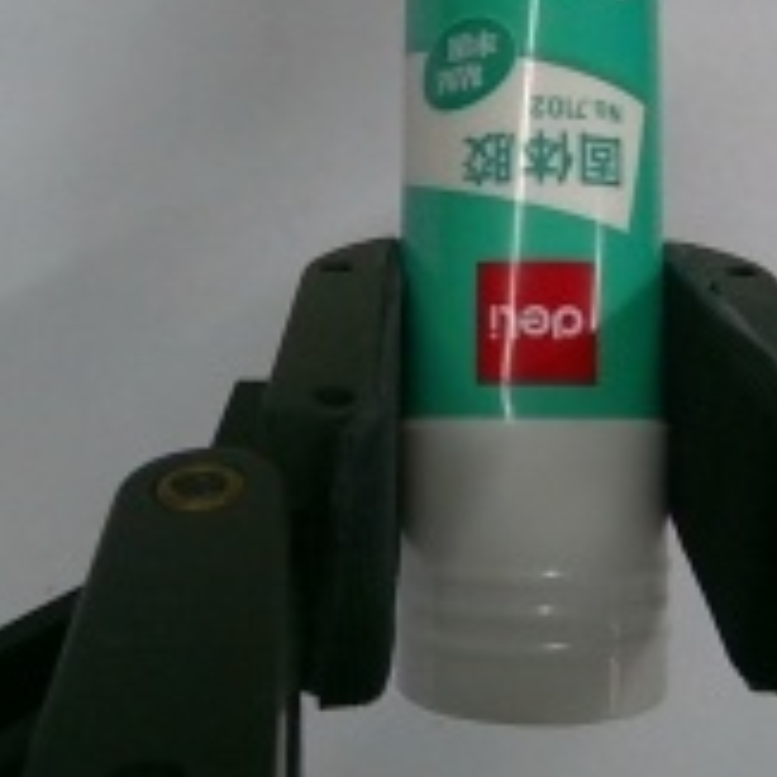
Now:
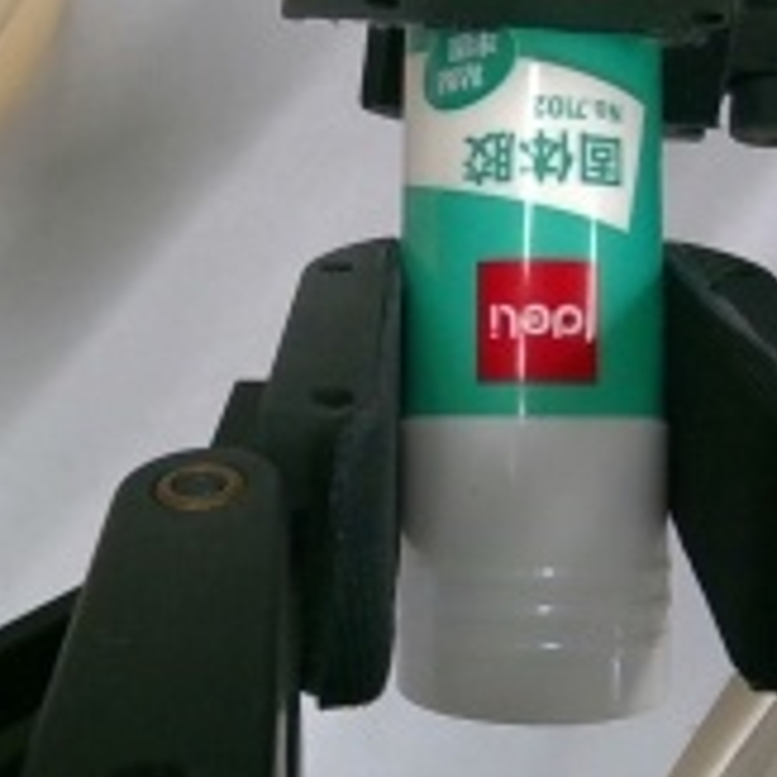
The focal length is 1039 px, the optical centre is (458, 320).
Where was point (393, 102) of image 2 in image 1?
moved
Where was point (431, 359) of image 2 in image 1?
moved
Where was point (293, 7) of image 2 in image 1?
moved
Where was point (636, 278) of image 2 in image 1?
moved
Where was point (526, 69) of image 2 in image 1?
moved
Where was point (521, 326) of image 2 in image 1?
moved
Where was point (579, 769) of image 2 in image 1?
out of view
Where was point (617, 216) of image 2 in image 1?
moved
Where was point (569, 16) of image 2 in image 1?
moved
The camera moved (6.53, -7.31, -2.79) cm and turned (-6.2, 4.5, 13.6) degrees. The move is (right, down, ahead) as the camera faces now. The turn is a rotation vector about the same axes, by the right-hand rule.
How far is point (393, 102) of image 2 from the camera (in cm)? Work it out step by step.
In image 1: it moved, so can't triangulate
Depth by eye: about 12.3 cm
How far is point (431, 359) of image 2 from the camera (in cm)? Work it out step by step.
In image 1: it moved, so can't triangulate
Depth by eye: about 8.9 cm
